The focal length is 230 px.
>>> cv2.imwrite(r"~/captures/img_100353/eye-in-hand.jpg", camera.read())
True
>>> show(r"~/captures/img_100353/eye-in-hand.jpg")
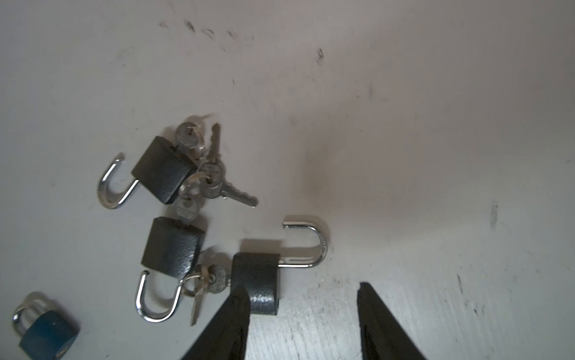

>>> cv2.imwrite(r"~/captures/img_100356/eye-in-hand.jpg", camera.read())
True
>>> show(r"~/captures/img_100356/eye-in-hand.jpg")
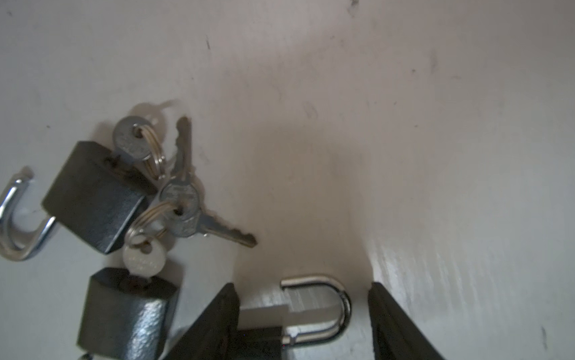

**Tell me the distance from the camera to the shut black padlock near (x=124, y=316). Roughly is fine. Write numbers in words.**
nine centimetres

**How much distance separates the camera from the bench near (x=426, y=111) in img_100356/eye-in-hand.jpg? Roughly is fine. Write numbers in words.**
nine centimetres

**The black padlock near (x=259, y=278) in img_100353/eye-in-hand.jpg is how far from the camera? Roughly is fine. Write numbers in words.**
fourteen centimetres

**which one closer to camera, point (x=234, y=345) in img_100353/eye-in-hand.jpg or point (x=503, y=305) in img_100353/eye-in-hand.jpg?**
point (x=234, y=345) in img_100353/eye-in-hand.jpg

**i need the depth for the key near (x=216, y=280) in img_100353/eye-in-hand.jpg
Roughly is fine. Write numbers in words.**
fifteen centimetres

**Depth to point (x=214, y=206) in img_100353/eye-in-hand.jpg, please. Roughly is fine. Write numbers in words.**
fifteen centimetres

